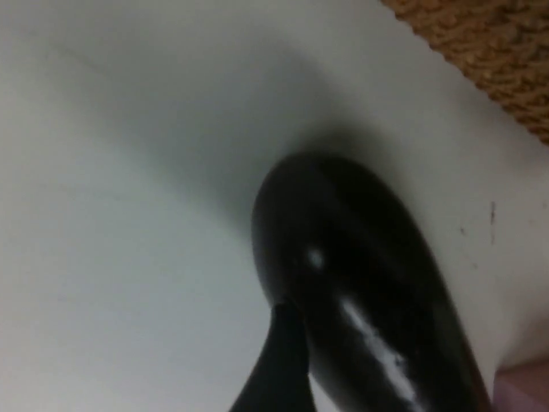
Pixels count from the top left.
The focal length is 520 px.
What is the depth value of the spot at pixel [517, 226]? In camera coordinates, the spot at pixel [517, 226] has a depth of 19.9 centimetres.
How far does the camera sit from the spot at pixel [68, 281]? The camera is separated from the spot at pixel [68, 281] by 13.9 centimetres.
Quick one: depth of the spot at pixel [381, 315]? From the lens, the spot at pixel [381, 315] is about 13.1 centimetres away.
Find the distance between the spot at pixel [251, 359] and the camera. Looking through the camera, the spot at pixel [251, 359] is about 16.4 centimetres away.
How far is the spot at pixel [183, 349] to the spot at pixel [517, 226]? Measured in 3D, the distance from the spot at pixel [183, 349] to the spot at pixel [517, 226] is 13.0 centimetres.
